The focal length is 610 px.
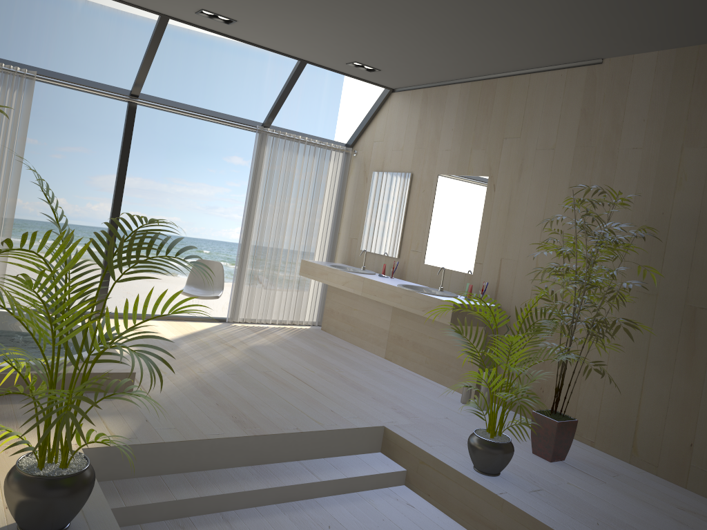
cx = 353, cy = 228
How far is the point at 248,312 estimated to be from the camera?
653 cm

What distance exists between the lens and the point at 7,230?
5.19m

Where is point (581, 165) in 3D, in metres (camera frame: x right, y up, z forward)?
(1.70, 0.47, 4.56)

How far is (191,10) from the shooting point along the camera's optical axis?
195 inches

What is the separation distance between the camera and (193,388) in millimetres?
4083

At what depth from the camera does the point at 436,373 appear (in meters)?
5.34

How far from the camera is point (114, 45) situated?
15.1 m

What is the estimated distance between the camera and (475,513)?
3248 millimetres

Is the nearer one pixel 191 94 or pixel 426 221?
pixel 426 221

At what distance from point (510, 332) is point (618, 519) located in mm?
1931

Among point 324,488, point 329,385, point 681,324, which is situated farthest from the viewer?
point 329,385

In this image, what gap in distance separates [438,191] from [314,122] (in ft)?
38.3

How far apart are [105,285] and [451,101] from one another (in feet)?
12.2

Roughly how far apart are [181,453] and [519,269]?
294 cm

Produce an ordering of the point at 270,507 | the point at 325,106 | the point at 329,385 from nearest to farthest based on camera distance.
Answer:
the point at 270,507 < the point at 329,385 < the point at 325,106

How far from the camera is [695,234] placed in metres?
3.82

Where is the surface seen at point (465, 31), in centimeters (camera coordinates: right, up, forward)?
(80, 142, 441)

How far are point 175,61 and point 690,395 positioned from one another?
14776mm

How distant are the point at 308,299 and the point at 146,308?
4.68 meters

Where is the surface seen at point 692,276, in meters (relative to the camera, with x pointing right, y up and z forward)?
(2.11, -0.30, 3.80)

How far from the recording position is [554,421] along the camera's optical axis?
3.74 metres

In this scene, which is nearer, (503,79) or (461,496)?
(461,496)

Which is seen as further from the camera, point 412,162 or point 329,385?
point 412,162
